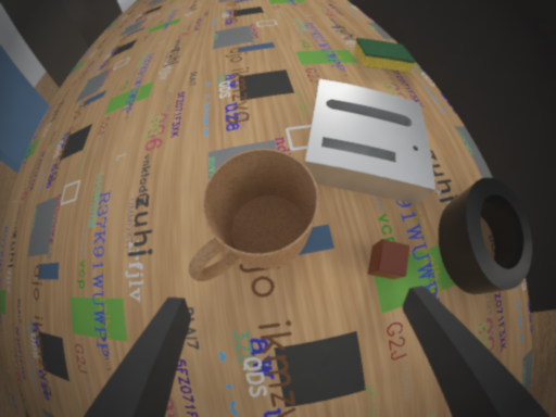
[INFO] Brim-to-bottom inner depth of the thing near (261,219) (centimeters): 6.8
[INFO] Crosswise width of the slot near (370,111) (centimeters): 1.7
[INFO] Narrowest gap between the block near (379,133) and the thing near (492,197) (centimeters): 3.1
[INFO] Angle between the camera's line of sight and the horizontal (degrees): 68
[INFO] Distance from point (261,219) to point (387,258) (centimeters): 11.2
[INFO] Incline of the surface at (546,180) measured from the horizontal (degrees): 90
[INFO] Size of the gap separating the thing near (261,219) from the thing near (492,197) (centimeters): 13.6
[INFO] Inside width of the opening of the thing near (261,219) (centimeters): 6.9
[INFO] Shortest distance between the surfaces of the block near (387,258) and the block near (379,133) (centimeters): 5.2
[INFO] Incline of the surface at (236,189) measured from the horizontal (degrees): 89
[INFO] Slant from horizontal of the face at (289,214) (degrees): 0
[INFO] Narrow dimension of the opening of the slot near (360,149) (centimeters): 1.2
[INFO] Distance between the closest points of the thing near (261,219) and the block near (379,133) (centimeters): 2.4
